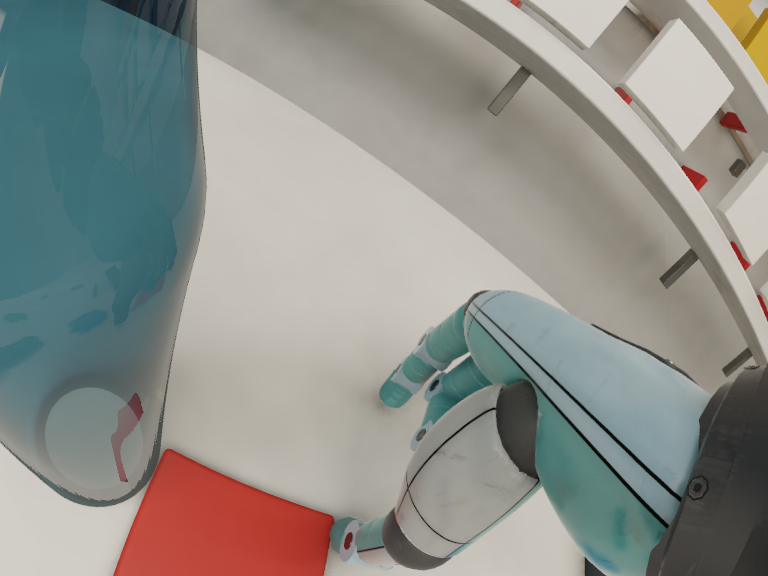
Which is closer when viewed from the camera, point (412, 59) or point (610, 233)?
point (412, 59)

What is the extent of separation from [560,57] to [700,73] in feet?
1.06

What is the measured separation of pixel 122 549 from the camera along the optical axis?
0.298 feet

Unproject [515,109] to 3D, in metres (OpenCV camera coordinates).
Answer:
(0.462, -0.627, 1.100)

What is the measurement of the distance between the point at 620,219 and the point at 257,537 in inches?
58.50

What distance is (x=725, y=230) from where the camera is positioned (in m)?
1.03

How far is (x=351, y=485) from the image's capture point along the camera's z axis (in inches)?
7.02

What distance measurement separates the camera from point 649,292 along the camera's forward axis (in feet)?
4.20

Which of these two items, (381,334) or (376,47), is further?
(376,47)

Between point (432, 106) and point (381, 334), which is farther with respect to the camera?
point (432, 106)

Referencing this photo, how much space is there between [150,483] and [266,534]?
2.24 inches

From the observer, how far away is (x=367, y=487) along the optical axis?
0.18 m

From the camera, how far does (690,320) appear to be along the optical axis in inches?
50.10

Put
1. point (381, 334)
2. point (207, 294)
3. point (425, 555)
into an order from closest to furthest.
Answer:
1. point (425, 555)
2. point (207, 294)
3. point (381, 334)

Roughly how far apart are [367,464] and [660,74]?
2.720 ft

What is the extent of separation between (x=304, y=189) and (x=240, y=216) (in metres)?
0.10

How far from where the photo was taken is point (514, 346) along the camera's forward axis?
0.10 m

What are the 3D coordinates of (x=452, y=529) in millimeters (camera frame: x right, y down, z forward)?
(19, 66, 81)

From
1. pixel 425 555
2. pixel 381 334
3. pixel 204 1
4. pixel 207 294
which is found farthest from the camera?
pixel 204 1

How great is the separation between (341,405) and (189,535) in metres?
0.12

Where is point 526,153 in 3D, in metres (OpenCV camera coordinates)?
(0.515, -0.486, 1.171)

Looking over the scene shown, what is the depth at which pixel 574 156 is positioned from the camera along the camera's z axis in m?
1.12

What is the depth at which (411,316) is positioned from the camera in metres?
0.31
